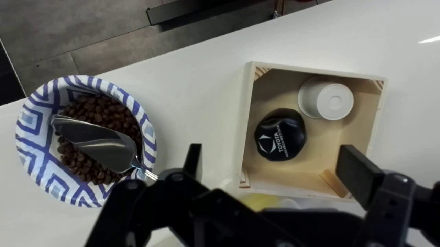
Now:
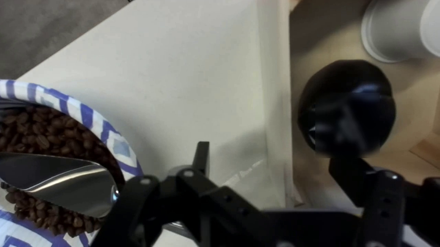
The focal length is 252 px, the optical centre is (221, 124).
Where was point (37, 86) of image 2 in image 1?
[114, 85]
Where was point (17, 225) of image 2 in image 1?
[60, 168]
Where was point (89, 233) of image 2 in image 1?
[106, 184]
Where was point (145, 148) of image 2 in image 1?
[157, 136]
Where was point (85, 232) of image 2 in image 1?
[103, 183]
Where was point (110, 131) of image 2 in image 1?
[146, 119]
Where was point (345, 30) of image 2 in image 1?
[290, 94]
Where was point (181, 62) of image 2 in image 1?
[194, 90]
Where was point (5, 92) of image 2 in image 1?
[95, 84]
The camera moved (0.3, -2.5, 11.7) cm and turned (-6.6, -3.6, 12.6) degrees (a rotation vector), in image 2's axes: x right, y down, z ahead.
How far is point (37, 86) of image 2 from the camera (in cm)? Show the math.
Match in image 1: (114, 85)
Lens distortion: small
Corrected for the turn = (114, 85) rotated by (6.6, 3.6, -12.6) degrees = (121, 79)
Parallax in x = 121 - 37 = 84 px
Pixels from centre = 121 - 221 = -100 px
Depth = (focal length × move right - pixels from centre × move ahead) / parallax = (252 × 0.3 - (-100) × 11.7) / 84 = (75.6 - (-1170)) / 84 = 1245.6 / 84 = 14.8 cm
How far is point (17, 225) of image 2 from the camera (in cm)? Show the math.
Match in image 1: (60, 168)
Lens distortion: small
Corrected for the turn = (60, 168) rotated by (6.6, 3.6, -12.6) degrees = (94, 168)
Parallax in x = 94 - 17 = 77 px
Pixels from centre = 94 - 221 = -127 px
Depth = (focal length × move right - pixels from centre × move ahead) / parallax = (252 × 0.3 - (-127) × 11.7) / 77 = (75.6 - (-1485.9)) / 77 = 1561.5 / 77 = 20.3 cm
